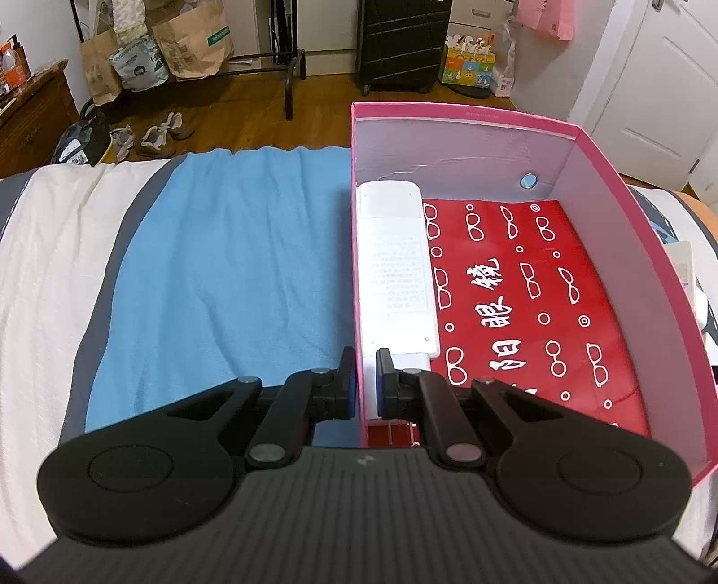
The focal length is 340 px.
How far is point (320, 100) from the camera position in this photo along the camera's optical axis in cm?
122.8

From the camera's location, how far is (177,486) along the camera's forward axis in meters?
0.046

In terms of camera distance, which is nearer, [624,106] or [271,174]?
[271,174]

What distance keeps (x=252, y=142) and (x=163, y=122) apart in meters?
0.390

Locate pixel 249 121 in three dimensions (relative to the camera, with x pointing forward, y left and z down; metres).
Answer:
(1.125, 0.422, -0.587)

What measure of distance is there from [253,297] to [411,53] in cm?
132.1

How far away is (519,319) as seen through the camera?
22.8cm

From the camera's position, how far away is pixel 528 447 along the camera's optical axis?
5.6cm

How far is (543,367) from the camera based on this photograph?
0.204m

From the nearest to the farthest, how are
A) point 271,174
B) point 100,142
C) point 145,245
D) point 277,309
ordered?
1. point 277,309
2. point 145,245
3. point 271,174
4. point 100,142

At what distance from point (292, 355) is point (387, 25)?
130.1cm

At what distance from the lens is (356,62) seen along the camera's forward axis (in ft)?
4.175

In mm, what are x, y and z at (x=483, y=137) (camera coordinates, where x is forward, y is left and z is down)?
(247, -100, -115)

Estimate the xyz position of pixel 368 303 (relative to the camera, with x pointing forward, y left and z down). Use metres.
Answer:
(0.206, -0.004, 0.016)

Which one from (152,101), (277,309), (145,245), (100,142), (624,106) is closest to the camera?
(277,309)

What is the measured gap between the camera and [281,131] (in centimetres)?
109.3

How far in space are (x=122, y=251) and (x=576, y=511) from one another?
359 millimetres

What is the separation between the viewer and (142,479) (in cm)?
4.5

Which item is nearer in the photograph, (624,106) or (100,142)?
(100,142)

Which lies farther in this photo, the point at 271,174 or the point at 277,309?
the point at 271,174

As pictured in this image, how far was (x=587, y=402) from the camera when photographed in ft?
0.593

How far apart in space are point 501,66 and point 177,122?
1.456m

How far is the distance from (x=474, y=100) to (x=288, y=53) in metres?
0.861
